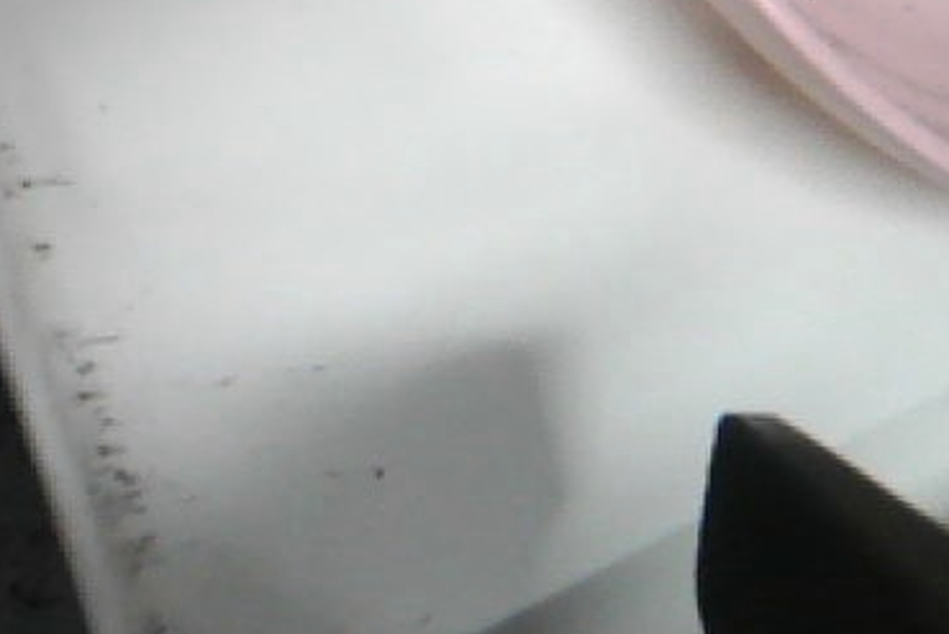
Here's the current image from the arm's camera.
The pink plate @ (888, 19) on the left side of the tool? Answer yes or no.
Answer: no
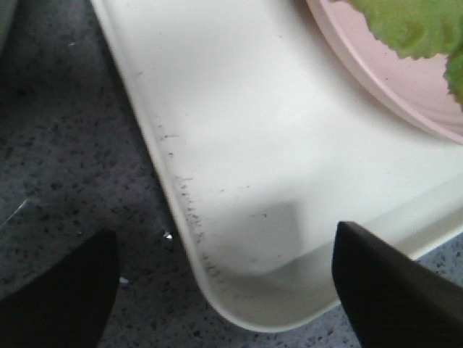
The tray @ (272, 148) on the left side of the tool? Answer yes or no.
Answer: no
